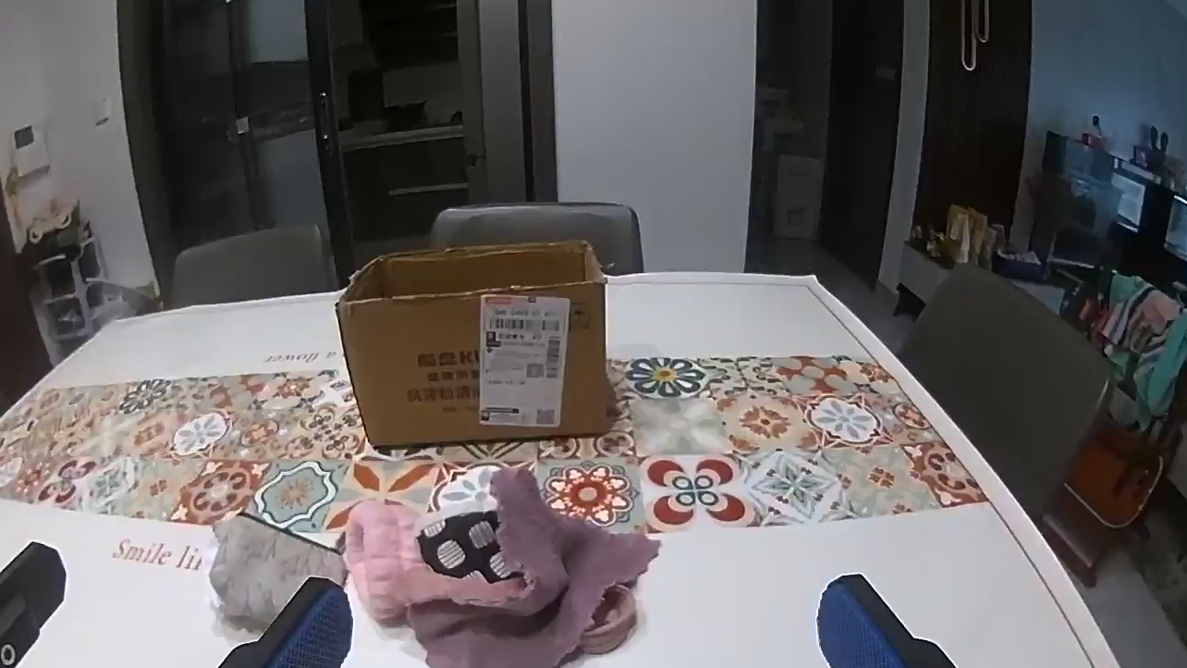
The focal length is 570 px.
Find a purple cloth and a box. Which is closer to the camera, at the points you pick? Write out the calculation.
Purple cloth: at (484, 655), depth ≈ 32.3 cm
Box: at (413, 313), depth ≈ 45.1 cm
Comparison: 32.3 < 45.1
Closer: purple cloth
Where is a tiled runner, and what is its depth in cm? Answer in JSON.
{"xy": [711, 441], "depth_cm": 52.6}
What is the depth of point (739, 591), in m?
0.38
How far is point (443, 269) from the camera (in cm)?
57.4
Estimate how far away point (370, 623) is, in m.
0.36
